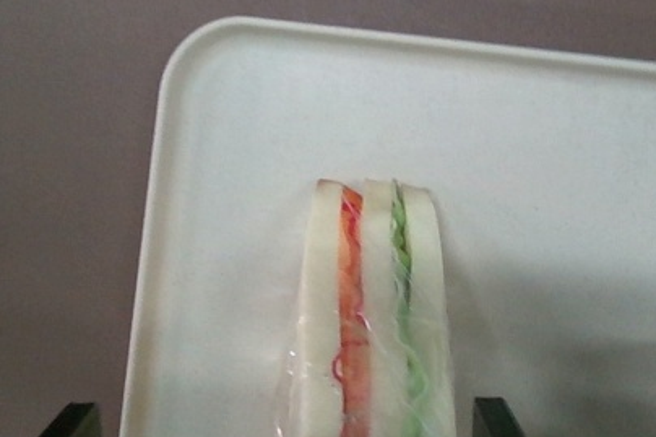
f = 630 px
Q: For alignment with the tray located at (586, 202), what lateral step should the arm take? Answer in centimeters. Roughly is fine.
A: Right by 11 cm.
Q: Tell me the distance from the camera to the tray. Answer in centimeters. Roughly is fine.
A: 25 cm.
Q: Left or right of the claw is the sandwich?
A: Right.
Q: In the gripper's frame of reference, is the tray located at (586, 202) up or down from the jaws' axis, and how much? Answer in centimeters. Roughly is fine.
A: Up by 3 cm.
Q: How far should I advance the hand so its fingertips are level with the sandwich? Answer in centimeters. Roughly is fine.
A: 2 cm.
